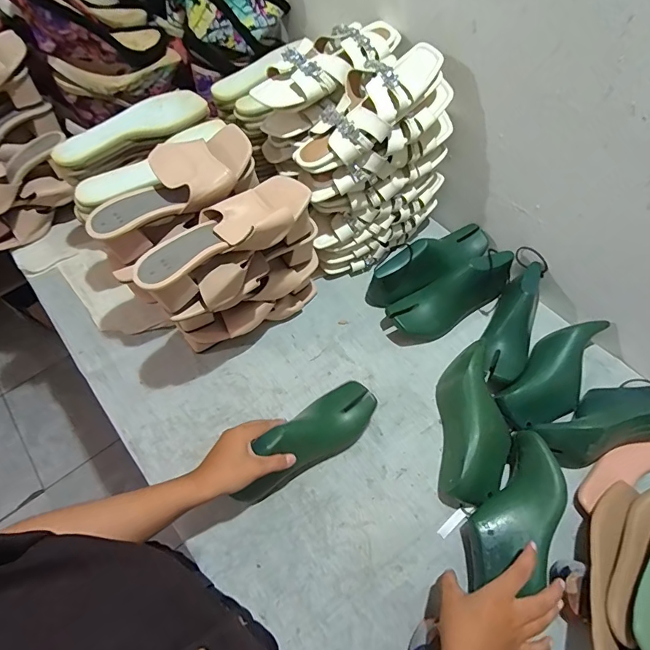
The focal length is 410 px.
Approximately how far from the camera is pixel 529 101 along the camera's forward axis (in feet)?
1.807

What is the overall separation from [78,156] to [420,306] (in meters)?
0.568

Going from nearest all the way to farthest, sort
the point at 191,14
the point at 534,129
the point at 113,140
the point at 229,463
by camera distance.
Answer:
the point at 229,463 < the point at 534,129 < the point at 113,140 < the point at 191,14

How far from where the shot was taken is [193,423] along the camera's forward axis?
0.621m

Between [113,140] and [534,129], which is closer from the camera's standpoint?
[534,129]

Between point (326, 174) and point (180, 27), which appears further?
point (180, 27)

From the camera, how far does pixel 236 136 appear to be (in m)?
0.551

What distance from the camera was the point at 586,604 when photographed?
473mm

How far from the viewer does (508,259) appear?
0.687 metres

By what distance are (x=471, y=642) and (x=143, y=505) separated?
1.163ft

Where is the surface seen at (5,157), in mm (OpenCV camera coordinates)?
(-565, -297, 730)

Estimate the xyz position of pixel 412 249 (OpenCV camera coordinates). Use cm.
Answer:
(14.2, -12.2, 66.9)

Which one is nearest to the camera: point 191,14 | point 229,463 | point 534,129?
point 229,463

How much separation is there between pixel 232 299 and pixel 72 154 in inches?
12.95

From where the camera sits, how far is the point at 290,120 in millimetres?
626

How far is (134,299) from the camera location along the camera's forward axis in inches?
28.35

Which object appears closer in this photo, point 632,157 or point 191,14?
point 632,157

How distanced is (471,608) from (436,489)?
0.166 m

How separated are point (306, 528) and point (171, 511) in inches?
7.49

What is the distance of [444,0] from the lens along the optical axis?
0.559 meters

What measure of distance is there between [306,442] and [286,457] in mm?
53

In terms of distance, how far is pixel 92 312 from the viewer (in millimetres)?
715

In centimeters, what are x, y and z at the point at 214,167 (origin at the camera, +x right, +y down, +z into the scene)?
(-14.2, -20.2, 53.0)
